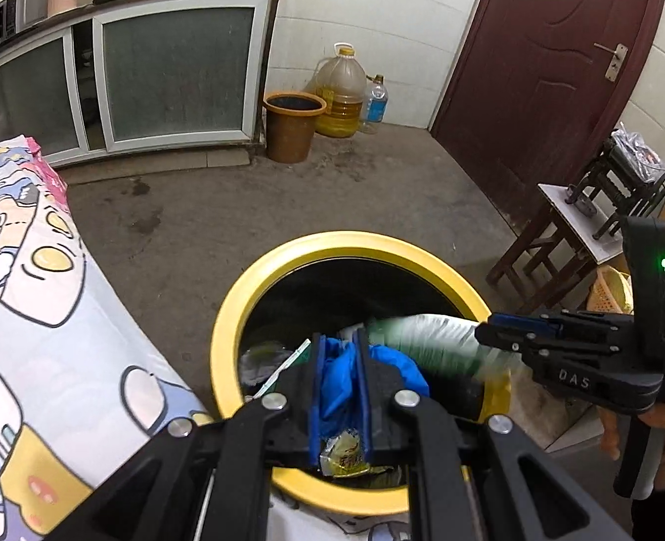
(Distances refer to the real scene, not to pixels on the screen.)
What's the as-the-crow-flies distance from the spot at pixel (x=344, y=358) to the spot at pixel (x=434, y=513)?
About 2.8 inches
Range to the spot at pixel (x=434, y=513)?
About 1.6 inches
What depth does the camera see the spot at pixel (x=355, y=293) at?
About 14.0 inches
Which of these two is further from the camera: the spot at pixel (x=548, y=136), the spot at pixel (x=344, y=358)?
The spot at pixel (x=548, y=136)
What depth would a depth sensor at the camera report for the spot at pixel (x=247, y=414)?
About 2.7 inches
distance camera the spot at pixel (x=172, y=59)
About 28.9 inches
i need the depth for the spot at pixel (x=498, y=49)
About 44.3 inches
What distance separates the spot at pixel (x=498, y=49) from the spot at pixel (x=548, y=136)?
About 23.4 inches
